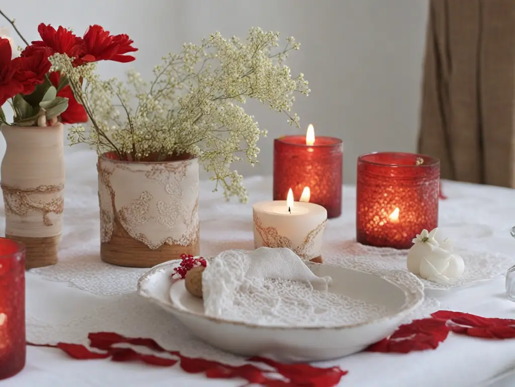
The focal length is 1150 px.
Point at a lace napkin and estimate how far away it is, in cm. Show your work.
Location: (257, 285)
Opposite edges: (203, 288), (330, 280)
Apparent size = √((330 − 203)² + (288 − 280)²) = 127 px
True size ≈ 11.5 cm
Distance from the camera = focal length × true size ÷ apparent size = 1150 × 11.5 ÷ 127 = 104.1 cm
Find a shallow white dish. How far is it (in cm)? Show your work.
Location: (295, 337)
Opposite edges: (139, 294), (421, 302)
Apparent size = √((421 − 139)² + (302 − 294)²) = 282 px
True size ≈ 23.7 cm
Distance from the camera = focal length × true size ÷ apparent size = 1150 × 23.7 ÷ 282 = 96.6 cm
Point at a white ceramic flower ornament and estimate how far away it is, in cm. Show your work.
Location: (434, 259)
Opposite edges: (412, 241), (459, 276)
Apparent size = √((459 − 412)² + (276 − 241)²) = 59 px
True size ≈ 6.0 cm
Distance from the camera = focal length × true size ÷ apparent size = 1150 × 6.0 ÷ 59 = 116.9 cm
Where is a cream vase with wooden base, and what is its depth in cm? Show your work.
Location: (34, 189)
Opposite edges: (31, 127), (38, 266)
Apparent size = √((38 − 31)² + (266 − 127)²) = 139 px
True size ≈ 14.6 cm
Distance from the camera = focal length × true size ÷ apparent size = 1150 × 14.6 ÷ 139 = 120.8 cm
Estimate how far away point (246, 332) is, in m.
0.95
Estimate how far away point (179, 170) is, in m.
1.21
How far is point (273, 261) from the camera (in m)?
1.08
